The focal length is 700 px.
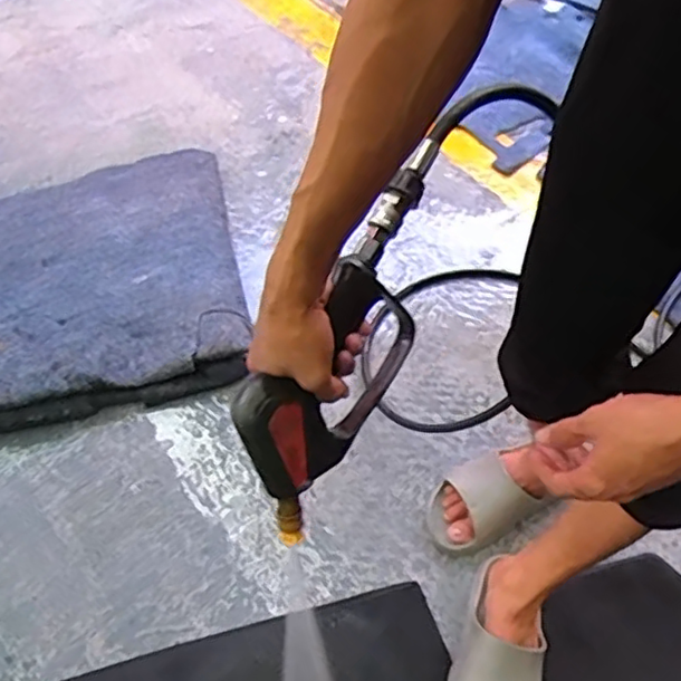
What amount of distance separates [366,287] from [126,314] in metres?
0.762

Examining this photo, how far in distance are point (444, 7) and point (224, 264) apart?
945 mm

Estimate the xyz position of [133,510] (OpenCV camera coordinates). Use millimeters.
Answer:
(-331, 272, 1113)

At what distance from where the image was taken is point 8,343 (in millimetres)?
1189

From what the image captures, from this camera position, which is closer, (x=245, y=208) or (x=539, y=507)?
(x=539, y=507)

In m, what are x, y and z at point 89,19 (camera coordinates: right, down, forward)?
(-0.694, -0.889, 1.929)

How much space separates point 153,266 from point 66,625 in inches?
24.66

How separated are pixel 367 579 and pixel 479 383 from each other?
1.322ft

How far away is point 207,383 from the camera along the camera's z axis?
1227 millimetres

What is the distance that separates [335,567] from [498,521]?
0.854 feet

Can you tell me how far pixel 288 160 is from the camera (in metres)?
1.585

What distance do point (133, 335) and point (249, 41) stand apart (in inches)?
40.94

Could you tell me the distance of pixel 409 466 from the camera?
1.168m

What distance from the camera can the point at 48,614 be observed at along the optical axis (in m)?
1.028

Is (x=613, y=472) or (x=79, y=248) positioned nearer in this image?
(x=613, y=472)

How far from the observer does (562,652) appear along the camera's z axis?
969 mm

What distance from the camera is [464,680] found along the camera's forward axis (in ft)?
2.993

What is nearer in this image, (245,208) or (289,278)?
(289,278)

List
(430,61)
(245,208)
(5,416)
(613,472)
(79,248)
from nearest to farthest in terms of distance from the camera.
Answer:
(430,61)
(613,472)
(5,416)
(79,248)
(245,208)

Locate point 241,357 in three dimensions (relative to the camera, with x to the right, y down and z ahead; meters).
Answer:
(-0.174, 0.031, 1.229)

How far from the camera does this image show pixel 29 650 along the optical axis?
997 mm

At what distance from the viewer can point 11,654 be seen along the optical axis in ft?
3.259

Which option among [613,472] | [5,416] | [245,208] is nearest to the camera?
[613,472]
